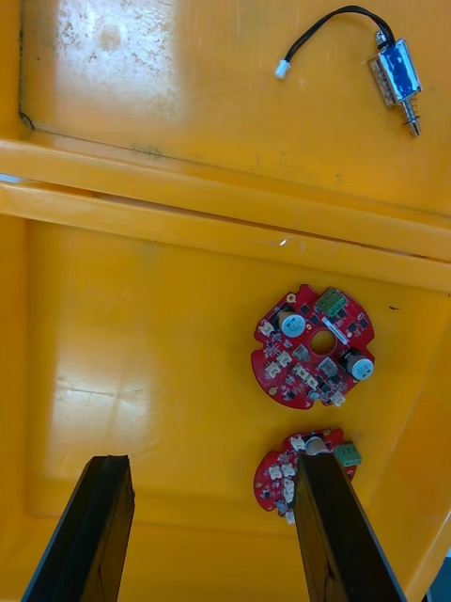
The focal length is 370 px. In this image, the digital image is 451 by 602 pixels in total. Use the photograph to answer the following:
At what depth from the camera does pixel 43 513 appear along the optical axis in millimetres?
318

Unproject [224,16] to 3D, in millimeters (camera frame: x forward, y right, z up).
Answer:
(199, 4, 150)

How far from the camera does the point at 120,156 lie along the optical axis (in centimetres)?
21.8

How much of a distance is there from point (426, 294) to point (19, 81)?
293mm

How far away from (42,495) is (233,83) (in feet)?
1.142

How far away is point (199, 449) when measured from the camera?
0.300 metres

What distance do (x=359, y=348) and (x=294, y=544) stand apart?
0.203 meters

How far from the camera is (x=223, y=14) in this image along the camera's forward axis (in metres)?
0.199

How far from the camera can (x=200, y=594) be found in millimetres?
291

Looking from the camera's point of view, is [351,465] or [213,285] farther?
[351,465]

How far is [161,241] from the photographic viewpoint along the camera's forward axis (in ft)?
0.578

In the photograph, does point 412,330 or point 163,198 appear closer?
point 163,198

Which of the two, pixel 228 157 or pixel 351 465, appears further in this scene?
pixel 351 465

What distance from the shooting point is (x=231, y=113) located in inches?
8.51

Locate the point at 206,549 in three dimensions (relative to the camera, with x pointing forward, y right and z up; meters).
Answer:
(0.318, -0.009, -0.225)

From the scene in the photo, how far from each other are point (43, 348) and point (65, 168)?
151mm

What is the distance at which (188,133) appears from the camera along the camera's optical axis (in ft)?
0.718

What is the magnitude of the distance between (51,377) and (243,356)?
0.144m

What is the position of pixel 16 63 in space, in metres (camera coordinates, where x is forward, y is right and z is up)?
(0.201, -0.110, 0.126)

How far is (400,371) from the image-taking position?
0.929ft

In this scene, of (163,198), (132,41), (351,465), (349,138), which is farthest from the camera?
(351,465)

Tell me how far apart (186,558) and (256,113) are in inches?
13.68

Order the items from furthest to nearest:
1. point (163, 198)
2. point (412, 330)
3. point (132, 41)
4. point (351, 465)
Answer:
1. point (351, 465)
2. point (412, 330)
3. point (132, 41)
4. point (163, 198)
